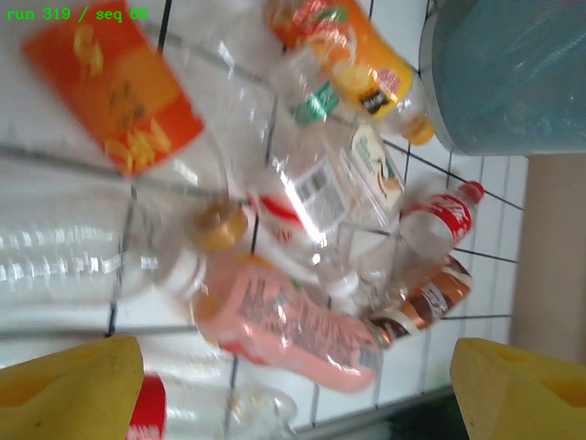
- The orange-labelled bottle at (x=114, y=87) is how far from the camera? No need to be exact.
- 18 cm
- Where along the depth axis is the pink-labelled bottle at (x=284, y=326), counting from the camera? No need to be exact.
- 24 cm
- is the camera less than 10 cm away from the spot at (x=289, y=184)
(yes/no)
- no
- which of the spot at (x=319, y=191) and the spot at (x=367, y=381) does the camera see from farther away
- the spot at (x=367, y=381)
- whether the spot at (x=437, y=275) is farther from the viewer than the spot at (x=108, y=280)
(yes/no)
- yes
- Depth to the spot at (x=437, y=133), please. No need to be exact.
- 46 cm
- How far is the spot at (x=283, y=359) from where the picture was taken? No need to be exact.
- 25 cm
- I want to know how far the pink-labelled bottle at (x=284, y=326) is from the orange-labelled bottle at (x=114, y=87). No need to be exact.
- 17 cm
